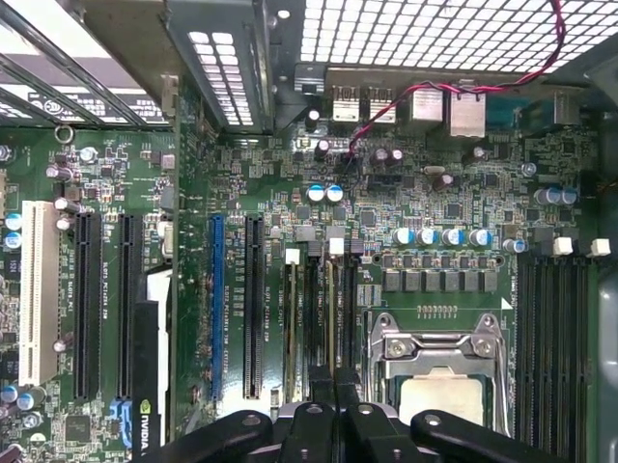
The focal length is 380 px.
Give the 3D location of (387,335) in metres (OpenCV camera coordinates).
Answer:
(0.041, 0.050, 0.196)

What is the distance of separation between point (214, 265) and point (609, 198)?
0.689 ft

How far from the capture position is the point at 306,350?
0.637 feet

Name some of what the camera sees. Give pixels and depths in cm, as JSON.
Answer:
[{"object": "processor", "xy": [438, 399], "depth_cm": 19.3}]

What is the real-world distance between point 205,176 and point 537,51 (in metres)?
0.141

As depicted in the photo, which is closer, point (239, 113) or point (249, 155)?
point (239, 113)

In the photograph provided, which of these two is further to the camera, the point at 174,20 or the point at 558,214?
the point at 558,214

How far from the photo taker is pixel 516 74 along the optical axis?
0.552ft

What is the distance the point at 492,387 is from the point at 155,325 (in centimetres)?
17.1

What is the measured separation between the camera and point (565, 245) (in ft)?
0.614

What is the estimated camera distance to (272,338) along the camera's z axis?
0.195 m

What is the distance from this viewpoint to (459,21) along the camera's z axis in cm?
12.7

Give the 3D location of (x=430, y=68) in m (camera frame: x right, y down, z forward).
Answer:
(0.053, -0.073, 0.163)

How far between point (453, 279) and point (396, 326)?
3.8 centimetres

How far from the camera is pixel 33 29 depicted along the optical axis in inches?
4.08

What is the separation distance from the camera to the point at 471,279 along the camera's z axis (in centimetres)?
19.5

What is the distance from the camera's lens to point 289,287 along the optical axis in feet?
0.639

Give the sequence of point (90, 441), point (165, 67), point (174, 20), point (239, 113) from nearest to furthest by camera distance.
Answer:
point (174, 20) < point (165, 67) < point (239, 113) < point (90, 441)
